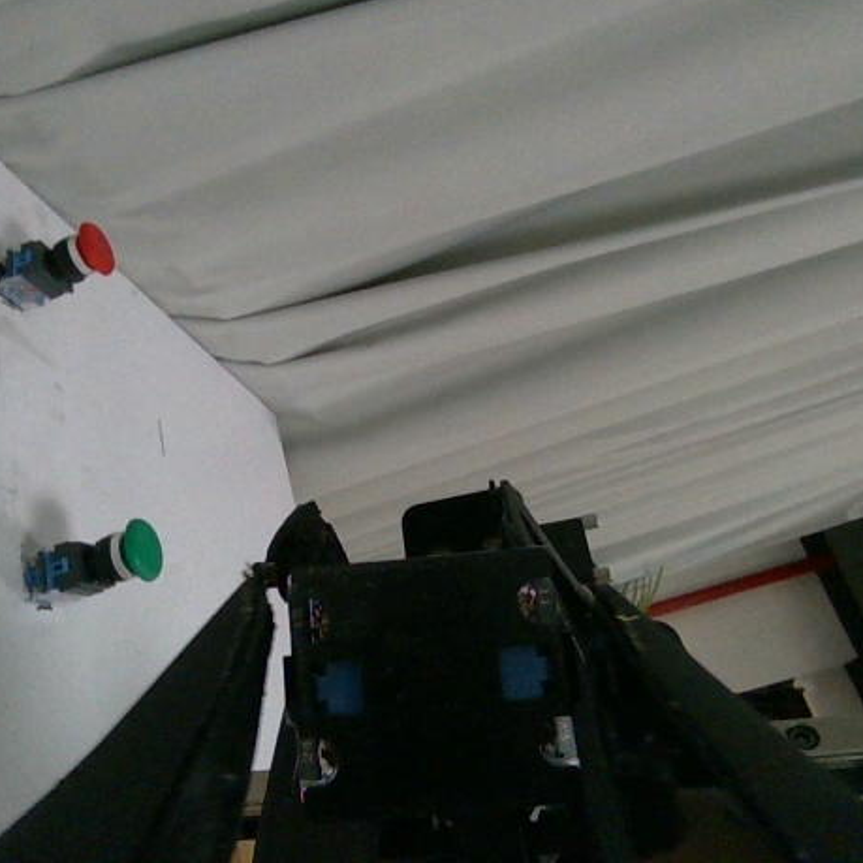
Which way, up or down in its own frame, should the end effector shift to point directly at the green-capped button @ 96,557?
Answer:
Down
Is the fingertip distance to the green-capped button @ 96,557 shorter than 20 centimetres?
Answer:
No
